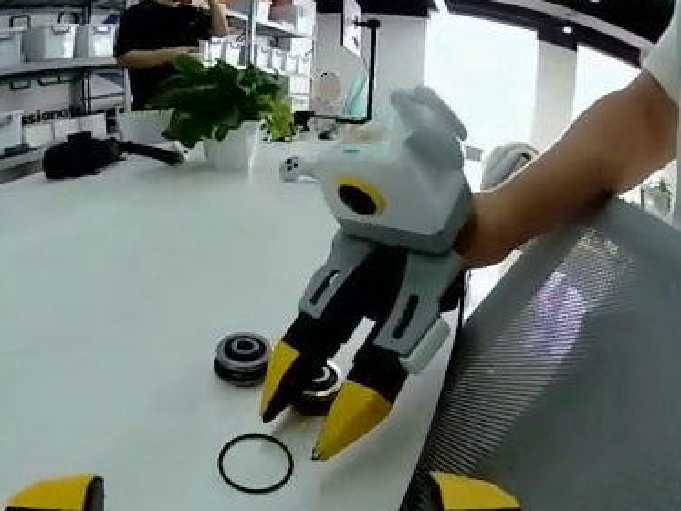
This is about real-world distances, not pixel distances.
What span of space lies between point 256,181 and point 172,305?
531 millimetres

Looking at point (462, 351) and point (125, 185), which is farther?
point (125, 185)

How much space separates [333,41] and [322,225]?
582.4 centimetres

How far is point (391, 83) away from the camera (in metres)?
5.466

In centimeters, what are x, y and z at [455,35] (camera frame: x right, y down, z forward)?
(182.1, -329.2, 492.2)

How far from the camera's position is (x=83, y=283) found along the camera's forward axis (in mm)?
348

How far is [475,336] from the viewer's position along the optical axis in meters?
0.349

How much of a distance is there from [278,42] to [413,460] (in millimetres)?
5087

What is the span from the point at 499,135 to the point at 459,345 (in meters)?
5.575

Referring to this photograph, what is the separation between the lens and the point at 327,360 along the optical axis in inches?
9.39

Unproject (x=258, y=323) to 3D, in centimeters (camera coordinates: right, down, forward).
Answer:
(-7.2, 6.0, 33.1)

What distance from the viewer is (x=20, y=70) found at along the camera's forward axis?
4.587 feet

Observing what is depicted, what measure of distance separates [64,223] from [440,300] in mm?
591

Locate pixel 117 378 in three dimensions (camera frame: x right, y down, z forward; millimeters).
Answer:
(-161, 88, 236)

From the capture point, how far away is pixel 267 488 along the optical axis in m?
0.181

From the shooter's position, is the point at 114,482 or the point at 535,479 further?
the point at 535,479

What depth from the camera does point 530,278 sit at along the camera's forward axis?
323 millimetres

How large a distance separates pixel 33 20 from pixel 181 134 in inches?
93.05

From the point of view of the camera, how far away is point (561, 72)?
454.3 centimetres

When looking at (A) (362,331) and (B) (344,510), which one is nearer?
(B) (344,510)

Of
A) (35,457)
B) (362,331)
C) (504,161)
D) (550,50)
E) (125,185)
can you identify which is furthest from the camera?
(550,50)

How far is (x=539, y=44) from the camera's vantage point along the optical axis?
14.875 ft

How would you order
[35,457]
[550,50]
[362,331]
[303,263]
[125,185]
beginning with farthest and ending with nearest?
[550,50] → [125,185] → [303,263] → [362,331] → [35,457]
